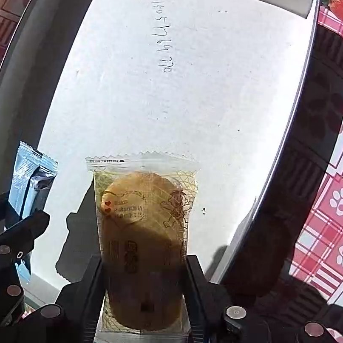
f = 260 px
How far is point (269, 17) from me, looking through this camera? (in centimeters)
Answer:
~13.3 cm
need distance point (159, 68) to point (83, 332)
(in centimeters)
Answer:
~13.8 cm
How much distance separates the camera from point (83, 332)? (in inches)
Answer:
~2.5 in
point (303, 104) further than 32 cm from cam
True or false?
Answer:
false
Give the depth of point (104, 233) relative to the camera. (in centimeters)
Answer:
~9.9 cm
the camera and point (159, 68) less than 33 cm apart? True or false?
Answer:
true
